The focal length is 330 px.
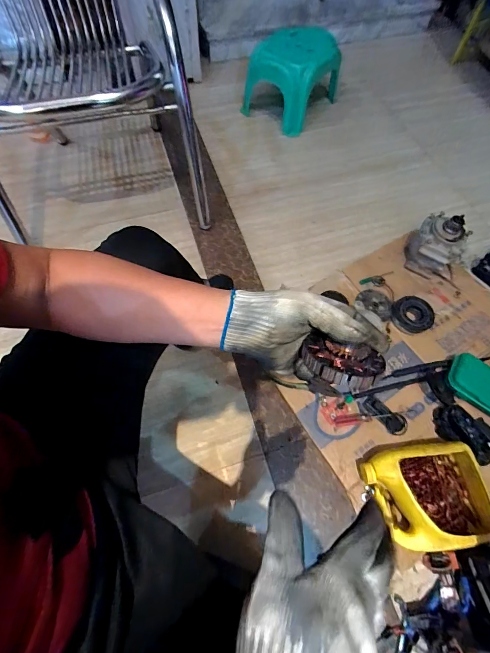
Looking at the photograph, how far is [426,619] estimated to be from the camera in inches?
25.77

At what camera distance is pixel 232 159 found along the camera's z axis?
1.20 metres

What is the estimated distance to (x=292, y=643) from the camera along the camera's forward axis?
20.7 centimetres

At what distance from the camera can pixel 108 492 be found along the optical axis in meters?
0.44

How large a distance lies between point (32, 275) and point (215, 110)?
4.220 feet

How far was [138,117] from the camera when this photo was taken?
3.913 ft

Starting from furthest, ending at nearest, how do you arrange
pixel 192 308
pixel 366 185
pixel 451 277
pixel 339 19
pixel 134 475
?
pixel 339 19 > pixel 366 185 > pixel 451 277 > pixel 134 475 > pixel 192 308

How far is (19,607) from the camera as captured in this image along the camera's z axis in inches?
11.83

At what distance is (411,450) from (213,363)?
485 millimetres

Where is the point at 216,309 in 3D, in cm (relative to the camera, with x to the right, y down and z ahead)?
(-2.9, -1.8, 33.2)

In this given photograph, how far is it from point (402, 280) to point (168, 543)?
915 mm

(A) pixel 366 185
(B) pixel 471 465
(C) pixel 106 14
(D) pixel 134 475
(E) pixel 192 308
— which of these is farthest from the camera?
(A) pixel 366 185

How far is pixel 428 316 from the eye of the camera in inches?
36.12

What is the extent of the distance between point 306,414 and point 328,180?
85.8 centimetres

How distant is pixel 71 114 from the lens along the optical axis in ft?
2.34

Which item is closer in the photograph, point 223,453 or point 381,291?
point 223,453

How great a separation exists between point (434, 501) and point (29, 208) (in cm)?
138.5

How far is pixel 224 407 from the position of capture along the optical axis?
2.732 ft

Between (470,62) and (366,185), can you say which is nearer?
(366,185)

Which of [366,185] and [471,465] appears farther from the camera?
[366,185]

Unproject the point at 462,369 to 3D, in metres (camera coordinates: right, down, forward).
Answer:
(0.516, 0.099, 0.809)

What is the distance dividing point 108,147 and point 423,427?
1.36m

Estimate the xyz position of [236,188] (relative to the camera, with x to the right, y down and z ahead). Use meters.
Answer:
(-0.031, -0.482, 1.124)
